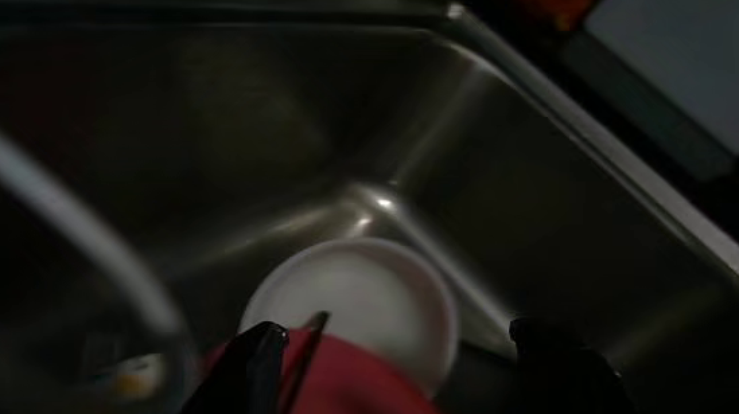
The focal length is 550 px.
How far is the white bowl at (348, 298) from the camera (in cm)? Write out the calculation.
Actual span ≈ 14.3 cm
Endpoints: (272, 272), (460, 336)
Span in pixels = √((460 - 272)² + (336 - 272)²) = 199 px
Distance from the camera = focal length · actual span / span in pixels = 550 · 14.3 / 199 = 39.5 cm
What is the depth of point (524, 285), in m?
0.52
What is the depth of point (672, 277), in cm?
44.8
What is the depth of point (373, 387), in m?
0.37
